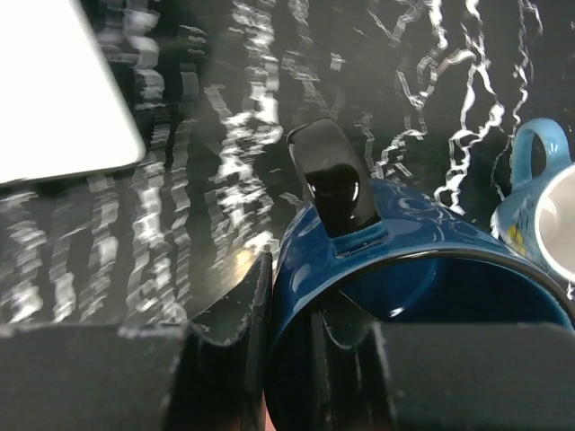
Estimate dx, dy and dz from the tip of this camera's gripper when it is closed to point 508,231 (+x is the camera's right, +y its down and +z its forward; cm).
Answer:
(17.1, -1.0, 12.2)

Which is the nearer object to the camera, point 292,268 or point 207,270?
point 292,268

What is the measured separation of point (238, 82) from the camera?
1.200 ft

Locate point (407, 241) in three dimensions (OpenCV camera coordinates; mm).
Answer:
(33, 6, 99)

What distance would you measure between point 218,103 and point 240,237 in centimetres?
14.3

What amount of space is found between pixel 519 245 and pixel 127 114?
353 millimetres

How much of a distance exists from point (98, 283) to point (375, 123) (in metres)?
0.349

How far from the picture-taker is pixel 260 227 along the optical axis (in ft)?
1.195

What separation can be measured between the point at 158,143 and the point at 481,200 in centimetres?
33.3

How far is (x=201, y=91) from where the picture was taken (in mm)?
373

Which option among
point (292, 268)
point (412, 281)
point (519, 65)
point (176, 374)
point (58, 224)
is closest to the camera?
point (176, 374)

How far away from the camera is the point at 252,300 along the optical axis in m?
0.095

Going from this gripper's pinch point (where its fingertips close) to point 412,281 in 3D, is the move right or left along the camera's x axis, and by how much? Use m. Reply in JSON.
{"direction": "right", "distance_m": 0.061}

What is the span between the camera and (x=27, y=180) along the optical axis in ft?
1.227

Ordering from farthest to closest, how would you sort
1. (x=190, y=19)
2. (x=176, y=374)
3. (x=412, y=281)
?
(x=190, y=19) > (x=412, y=281) > (x=176, y=374)

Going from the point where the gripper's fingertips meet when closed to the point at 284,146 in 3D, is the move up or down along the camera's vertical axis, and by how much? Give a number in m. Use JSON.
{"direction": "up", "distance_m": 0.093}

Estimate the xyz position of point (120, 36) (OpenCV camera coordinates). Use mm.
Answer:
(-190, -204, 388)

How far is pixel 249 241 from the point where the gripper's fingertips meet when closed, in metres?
0.221

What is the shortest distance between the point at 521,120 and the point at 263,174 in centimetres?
24.8

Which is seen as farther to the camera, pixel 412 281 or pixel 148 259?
pixel 148 259

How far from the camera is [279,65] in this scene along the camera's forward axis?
0.358m

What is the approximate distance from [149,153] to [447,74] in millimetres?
315

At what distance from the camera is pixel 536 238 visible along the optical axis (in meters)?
0.226

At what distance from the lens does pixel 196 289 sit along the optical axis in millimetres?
378

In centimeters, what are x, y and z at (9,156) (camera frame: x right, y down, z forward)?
(-29.0, -6.5, 35.9)

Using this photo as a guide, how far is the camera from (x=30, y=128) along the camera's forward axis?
13.38 inches

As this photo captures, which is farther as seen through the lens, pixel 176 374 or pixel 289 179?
pixel 289 179
